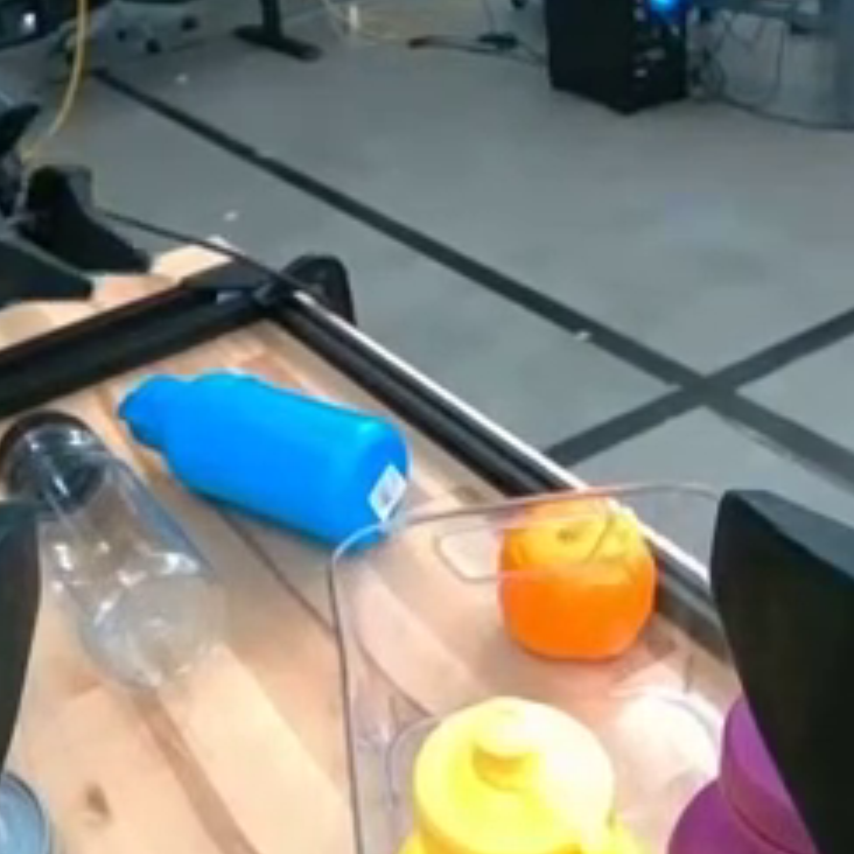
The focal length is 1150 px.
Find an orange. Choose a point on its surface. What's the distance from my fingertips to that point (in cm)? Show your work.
Where the fingertips would meet: pixel (402, 571), depth ~ 10.9 cm
Orange: pixel (579, 586), depth ~ 52.2 cm
Forward = object depth - fingertip depth = 52.2 - 10.9 = 41.3 cm
Right of the fingertips ~ 12.1 cm
Down from the fingertips ~ 7.7 cm
Distance = sqrt(forward**2 + right**2 + down**2) = sqrt(41.3**2 + 12.1**2 + 7.7**2) = 43.7 cm
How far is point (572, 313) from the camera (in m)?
2.452
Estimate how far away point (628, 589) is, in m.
0.525
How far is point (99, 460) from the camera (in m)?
0.632
